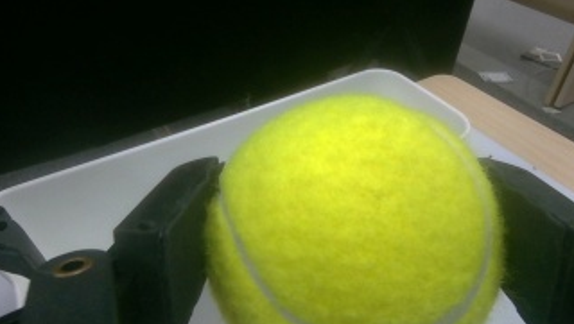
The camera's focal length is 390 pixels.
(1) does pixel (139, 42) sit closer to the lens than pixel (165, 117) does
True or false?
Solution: true
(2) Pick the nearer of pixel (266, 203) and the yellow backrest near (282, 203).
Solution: This photo doesn't show any yellow backrest.
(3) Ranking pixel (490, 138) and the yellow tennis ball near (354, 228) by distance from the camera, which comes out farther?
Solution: Pixel (490, 138) is deeper.
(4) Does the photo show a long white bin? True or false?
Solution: true
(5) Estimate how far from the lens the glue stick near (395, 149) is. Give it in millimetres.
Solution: I don't see a glue stick.
